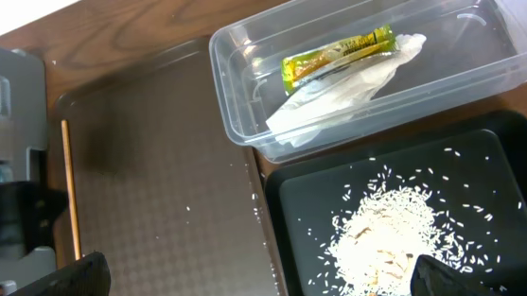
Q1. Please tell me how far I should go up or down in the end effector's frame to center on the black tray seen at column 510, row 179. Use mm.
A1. 72 mm down

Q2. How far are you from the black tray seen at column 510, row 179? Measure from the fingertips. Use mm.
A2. 351 mm

